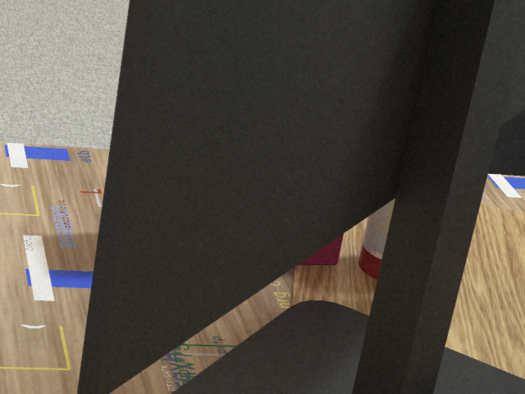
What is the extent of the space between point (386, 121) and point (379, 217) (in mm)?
290

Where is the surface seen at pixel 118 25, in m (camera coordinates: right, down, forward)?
(-0.333, -0.396, 3.368)

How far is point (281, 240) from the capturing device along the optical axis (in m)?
0.586

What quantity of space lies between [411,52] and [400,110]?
0.094ft

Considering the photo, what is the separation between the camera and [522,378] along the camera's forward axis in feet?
2.744

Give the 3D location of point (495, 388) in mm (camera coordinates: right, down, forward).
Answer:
(131, 108, 821)

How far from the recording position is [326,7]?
54.8cm

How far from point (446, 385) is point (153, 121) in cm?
40.3

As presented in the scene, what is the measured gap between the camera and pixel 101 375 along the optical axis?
1.595ft

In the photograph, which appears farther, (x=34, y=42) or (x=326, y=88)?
(x=34, y=42)

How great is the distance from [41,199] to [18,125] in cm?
177.7

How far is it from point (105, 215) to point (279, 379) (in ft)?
1.128

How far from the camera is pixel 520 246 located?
103.2 cm

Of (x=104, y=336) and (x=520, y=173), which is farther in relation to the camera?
(x=520, y=173)

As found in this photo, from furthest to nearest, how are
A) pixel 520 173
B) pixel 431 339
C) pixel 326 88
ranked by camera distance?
pixel 520 173 > pixel 431 339 > pixel 326 88

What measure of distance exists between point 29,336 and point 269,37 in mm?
355

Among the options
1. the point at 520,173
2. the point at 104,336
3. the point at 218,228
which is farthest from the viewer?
the point at 520,173

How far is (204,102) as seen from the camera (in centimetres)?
48.5

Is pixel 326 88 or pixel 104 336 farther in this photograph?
pixel 326 88

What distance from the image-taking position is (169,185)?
19.03 inches

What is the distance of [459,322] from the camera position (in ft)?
2.982

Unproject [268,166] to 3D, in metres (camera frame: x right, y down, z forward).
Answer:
(0.002, -0.012, 0.550)

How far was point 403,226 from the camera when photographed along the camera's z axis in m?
0.692
